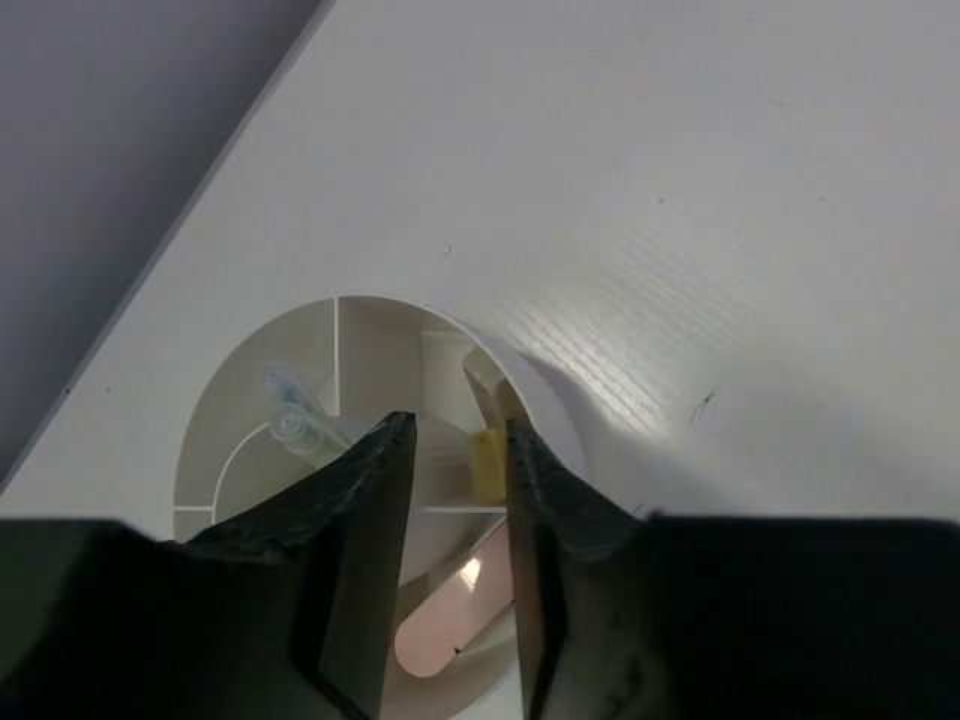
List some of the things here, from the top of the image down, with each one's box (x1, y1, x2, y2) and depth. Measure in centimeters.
white round desk organizer: [174, 297, 585, 720], 22.2 cm
beige eraser: [462, 348, 528, 428], 19.1 cm

